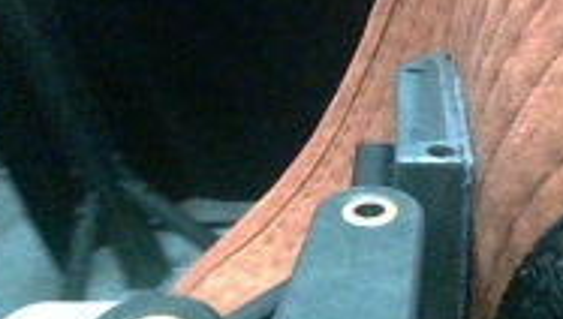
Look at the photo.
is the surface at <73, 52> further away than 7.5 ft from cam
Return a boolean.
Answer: False
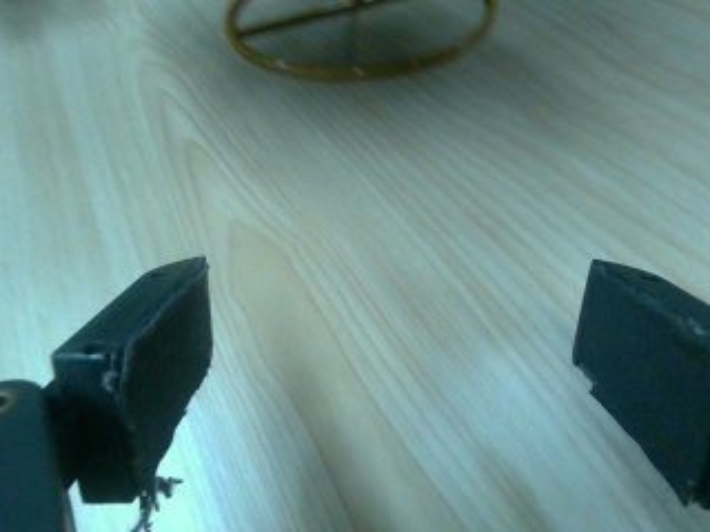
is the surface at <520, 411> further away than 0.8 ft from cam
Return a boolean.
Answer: False
